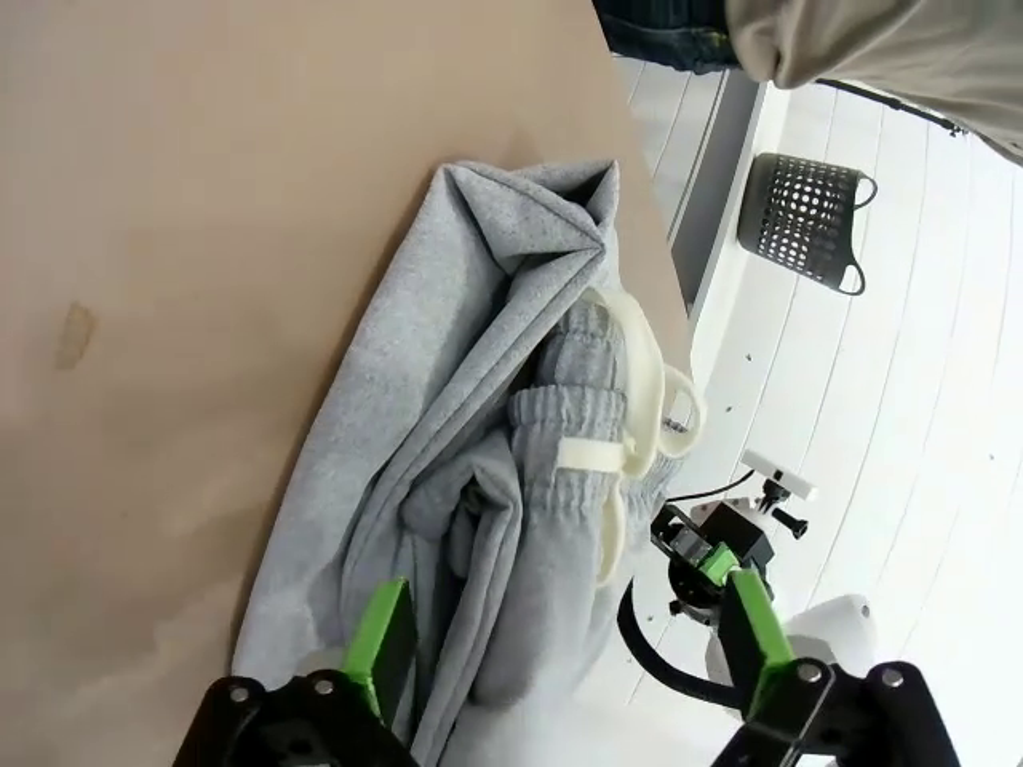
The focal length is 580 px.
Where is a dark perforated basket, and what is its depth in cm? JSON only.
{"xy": [801, 203], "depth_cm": 84.2}
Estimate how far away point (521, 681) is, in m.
0.163
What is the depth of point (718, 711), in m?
1.568
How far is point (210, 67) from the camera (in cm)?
8.4
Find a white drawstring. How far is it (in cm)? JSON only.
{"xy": [656, 384], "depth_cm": 18.7}
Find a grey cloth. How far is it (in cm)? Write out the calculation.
Position in the image: (427, 480)
Edges: (328, 395), (605, 496)
Size in pixels = sqrt((605 - 328)**2 + (496 - 395)**2) = 295 px
True size ~ 8.9 cm
Distance from the camera = focal length * true size / size in pixels = 580 * 8.9 / 295 = 17.5 cm
